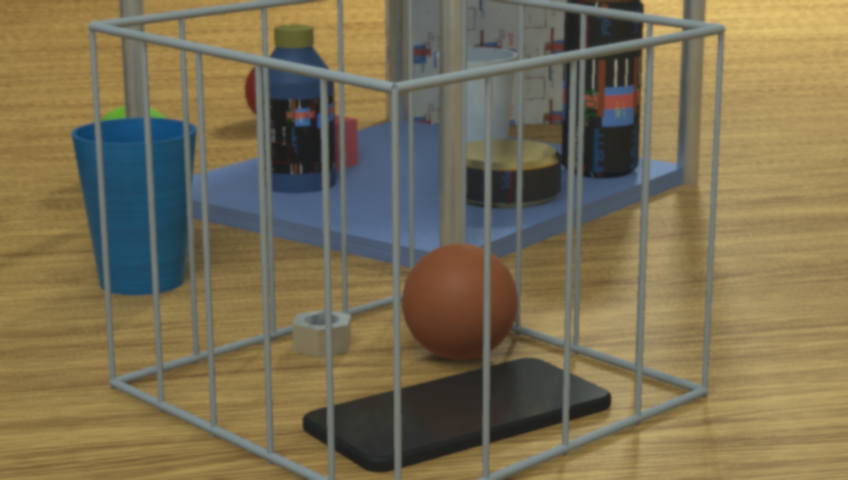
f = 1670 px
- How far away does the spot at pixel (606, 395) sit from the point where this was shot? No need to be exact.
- About 35 in.
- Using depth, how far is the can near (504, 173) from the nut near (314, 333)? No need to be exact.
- About 12 in.
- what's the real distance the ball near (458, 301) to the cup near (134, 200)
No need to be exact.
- About 10 in.
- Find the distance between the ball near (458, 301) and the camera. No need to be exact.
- About 36 in.
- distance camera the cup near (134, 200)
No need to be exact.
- About 41 in.
